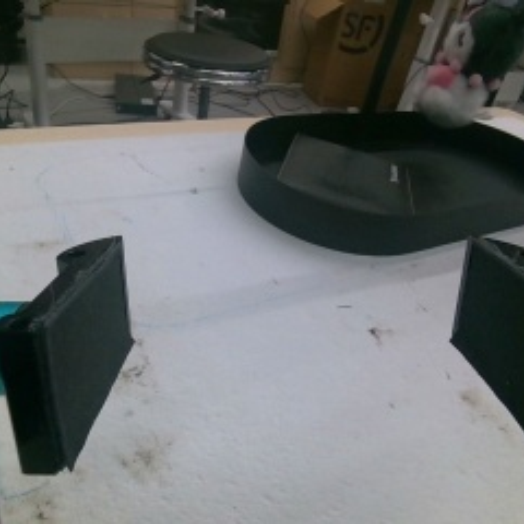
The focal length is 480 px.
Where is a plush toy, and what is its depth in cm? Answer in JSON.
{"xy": [481, 51], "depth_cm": 38.2}
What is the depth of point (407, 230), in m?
0.29
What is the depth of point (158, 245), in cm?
26.8
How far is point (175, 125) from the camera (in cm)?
41.5
